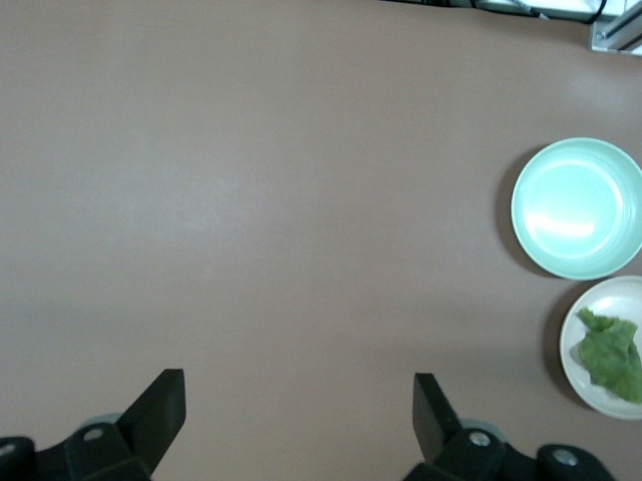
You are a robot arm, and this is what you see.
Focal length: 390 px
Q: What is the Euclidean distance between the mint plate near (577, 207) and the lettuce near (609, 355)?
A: Around 21.1 cm.
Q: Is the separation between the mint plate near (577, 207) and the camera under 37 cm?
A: No.
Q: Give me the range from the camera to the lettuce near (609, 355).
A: Around 53.8 cm.
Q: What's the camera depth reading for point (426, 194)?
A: Around 56.4 cm.
